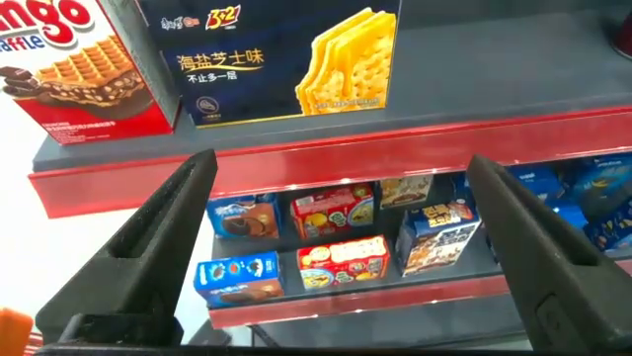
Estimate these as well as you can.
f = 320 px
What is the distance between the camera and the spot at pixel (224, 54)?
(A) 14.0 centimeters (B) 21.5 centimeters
(B)
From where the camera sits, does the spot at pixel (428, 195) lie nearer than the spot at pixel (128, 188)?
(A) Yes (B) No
(B)
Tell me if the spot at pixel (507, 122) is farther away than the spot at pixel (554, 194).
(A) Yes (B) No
(B)
